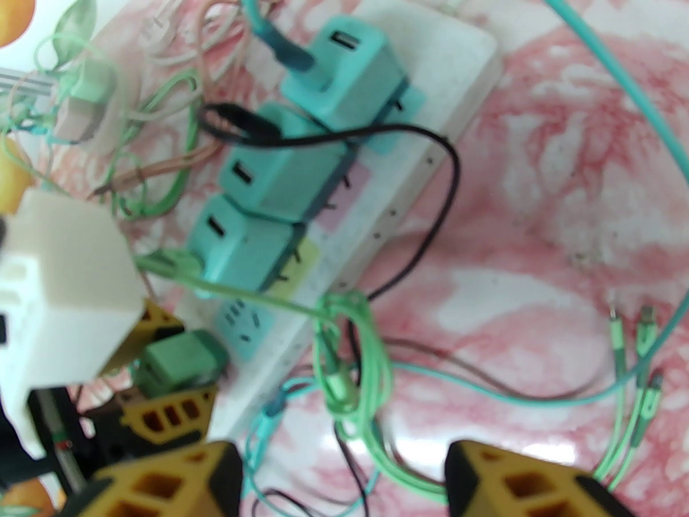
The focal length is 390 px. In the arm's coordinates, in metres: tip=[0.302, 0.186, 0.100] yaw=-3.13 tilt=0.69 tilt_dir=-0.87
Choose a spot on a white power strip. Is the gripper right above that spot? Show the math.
White power strip: at (451, 59)
Spot straight below the gripper: (443, 383)
Offset right in the image ~ 0.021 m
Offset up in the image ~ 0.144 m
Image right, in the arm's axes = (cos(yaw), sin(yaw)) = (cos(-3.13), sin(-3.13)) = (-1.000, -0.012)
Image up, in the arm's axes = (-sin(yaw), cos(yaw)) = (0.012, -1.000)
Move = offset right * image right + offset up * image up = 0.021 * (-1.000, -0.012) + 0.144 * (0.012, -1.000) = (-0.019, -0.144) m
New position = tip + move = (0.302, 0.186) + (-0.019, -0.144) = (0.283, 0.042) m
Length of the move = sqrt((-0.019)**2 + (-0.144)**2) = 0.145 m
Lined up (within 0.02 m)? 0.145 >= 0.02, so no
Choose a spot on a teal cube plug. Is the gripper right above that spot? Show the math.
Teal cube plug: at (242, 251)
Spot straight below the gripper: (443, 383)
Offset right in the image ~ -0.060 m
Offset up in the image ~ 0.062 m
Image right, in the arm's axes = (cos(yaw), sin(yaw)) = (cos(-3.13), sin(-3.13)) = (-1.000, -0.012)
Image up, in the arm's axes = (-sin(yaw), cos(yaw)) = (0.012, -1.000)
Move = offset right * image right + offset up * image up = -0.060 * (-1.000, -0.012) + 0.062 * (0.012, -1.000) = (0.061, -0.061) m
New position = tip + move = (0.302, 0.186) + (0.061, -0.061) = (0.363, 0.125) m
Length of the move = sqrt(0.061**2 + (-0.061)**2) = 0.086 m
Lined up (within 0.02 m)? 0.086 >= 0.02, so no
